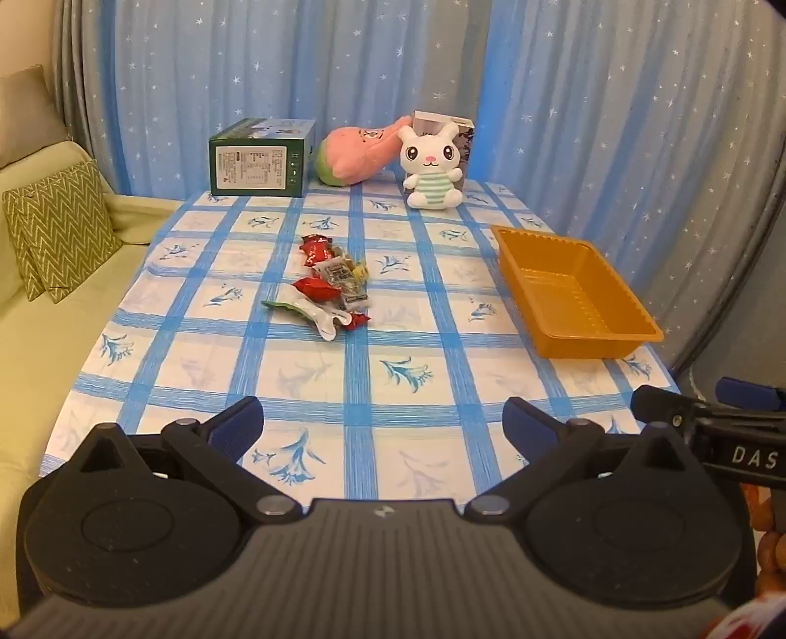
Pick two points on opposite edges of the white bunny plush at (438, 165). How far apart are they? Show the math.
Real span ≈ 11.3 cm
Opposite edges: (404, 169), (458, 164)
Span in the image = sqrt((458 - 404)^2 + (169 - 164)^2) = 54 px
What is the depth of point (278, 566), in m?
0.04
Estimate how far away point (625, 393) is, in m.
0.41
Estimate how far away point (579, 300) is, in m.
0.57
